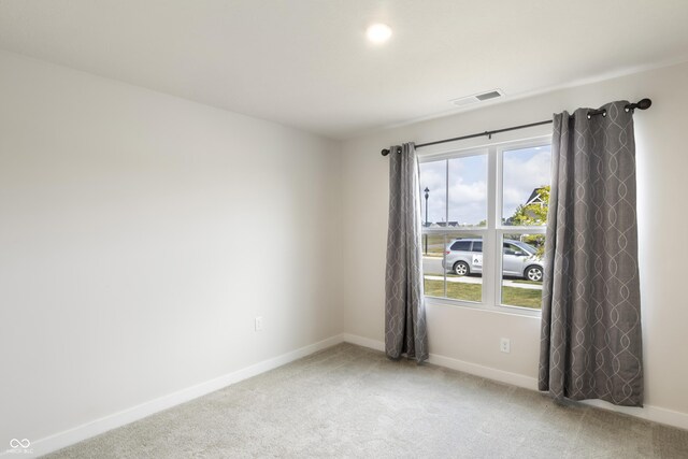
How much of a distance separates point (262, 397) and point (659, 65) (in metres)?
3.59

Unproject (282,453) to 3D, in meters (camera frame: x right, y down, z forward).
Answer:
(-0.36, 1.32, 2.15)

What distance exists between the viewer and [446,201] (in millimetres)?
3482

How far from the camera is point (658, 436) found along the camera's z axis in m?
2.24

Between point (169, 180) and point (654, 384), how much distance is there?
3672 millimetres

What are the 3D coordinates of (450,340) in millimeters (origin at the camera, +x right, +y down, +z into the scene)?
(996, 1031, 3389)

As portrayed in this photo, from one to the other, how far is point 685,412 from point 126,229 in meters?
3.87

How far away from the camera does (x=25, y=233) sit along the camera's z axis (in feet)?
6.96

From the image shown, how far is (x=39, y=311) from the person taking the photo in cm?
217

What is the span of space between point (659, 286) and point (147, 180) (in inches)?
141

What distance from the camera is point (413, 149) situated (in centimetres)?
350

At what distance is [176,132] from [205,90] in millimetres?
402

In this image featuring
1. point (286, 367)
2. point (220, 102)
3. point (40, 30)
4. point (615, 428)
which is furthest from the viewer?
point (286, 367)

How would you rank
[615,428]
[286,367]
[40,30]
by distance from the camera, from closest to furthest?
[40,30], [615,428], [286,367]

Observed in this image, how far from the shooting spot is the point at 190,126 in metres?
2.88

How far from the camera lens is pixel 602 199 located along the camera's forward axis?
2.52 meters

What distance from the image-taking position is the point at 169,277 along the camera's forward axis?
108 inches

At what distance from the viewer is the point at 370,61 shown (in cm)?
226

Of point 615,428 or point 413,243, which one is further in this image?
point 413,243

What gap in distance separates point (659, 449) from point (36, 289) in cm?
378

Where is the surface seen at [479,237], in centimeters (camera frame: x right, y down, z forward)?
(122, 7, 327)

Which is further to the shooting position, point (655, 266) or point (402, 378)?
point (402, 378)

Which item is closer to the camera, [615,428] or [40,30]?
[40,30]
